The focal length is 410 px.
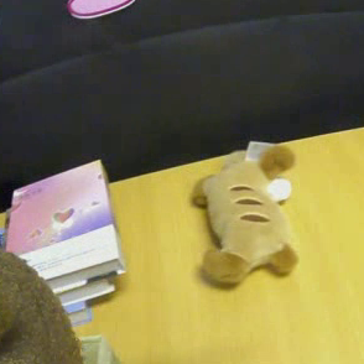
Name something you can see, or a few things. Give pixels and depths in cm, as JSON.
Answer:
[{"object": "tan plush toy", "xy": [245, 218], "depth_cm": 51.8}]

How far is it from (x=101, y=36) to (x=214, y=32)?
0.661 ft

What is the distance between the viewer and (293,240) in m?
0.556

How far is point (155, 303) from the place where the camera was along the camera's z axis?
51.1 centimetres

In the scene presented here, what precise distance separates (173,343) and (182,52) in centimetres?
55.2

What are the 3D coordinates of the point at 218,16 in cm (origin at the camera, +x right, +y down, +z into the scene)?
(8.4, -34.4, 68.3)

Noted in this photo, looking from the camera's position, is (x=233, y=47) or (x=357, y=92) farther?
(x=357, y=92)

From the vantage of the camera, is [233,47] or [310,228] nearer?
[310,228]

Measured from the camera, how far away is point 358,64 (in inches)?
31.04

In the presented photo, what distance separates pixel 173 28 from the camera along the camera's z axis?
2.230 feet

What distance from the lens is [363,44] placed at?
0.762 m

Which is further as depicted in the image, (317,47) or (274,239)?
(317,47)

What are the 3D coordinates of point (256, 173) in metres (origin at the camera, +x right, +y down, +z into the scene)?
(0.111, -0.017, 0.597)

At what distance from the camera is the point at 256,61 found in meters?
0.747

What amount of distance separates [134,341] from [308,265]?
25.4 cm

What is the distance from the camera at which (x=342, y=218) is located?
0.570 meters

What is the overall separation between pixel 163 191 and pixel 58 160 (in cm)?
22.2

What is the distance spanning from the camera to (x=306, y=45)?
0.745m
